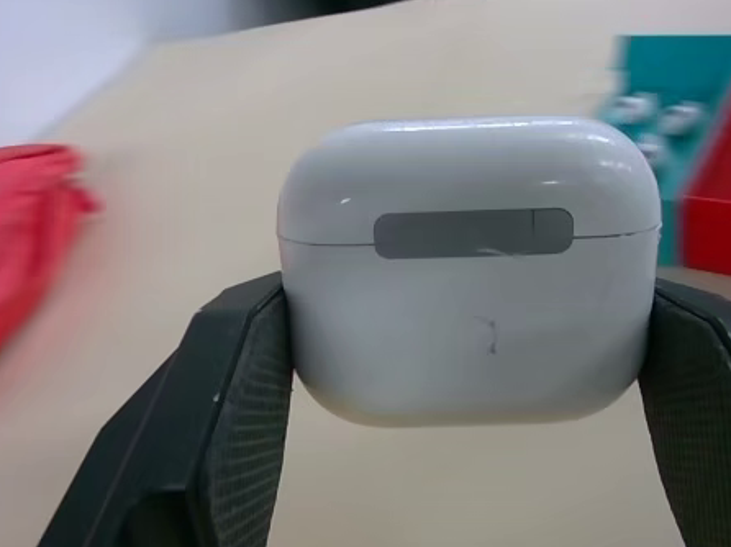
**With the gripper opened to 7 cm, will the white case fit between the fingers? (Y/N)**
Y

